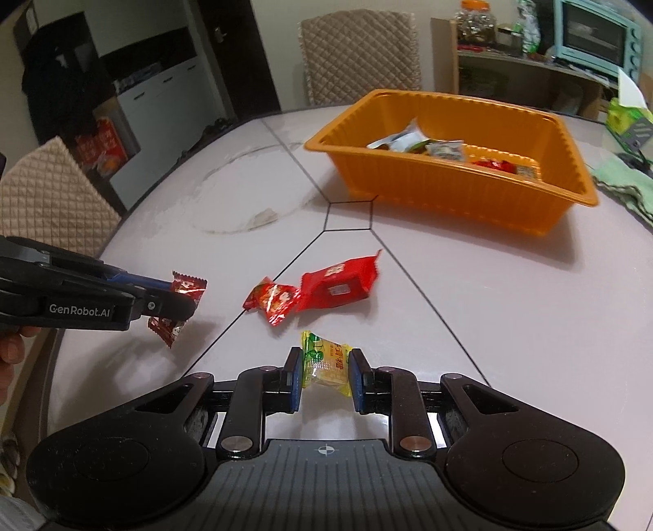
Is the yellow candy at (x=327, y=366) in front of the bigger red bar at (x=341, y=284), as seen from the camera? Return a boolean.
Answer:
True
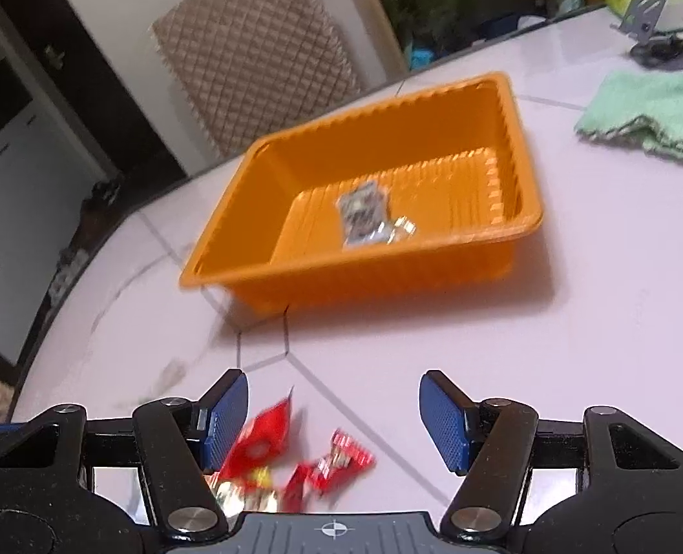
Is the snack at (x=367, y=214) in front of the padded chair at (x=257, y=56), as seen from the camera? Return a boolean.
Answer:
True
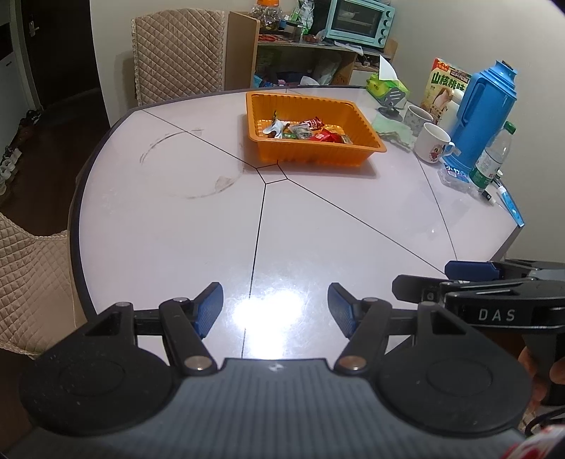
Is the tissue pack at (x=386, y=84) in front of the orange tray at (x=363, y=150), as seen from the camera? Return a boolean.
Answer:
False
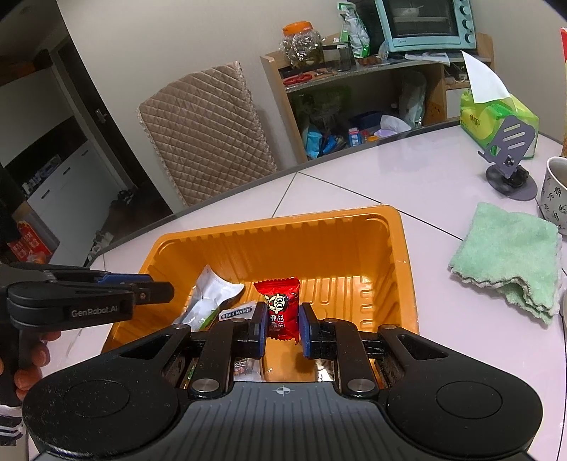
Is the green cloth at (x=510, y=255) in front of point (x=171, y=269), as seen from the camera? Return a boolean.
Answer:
True
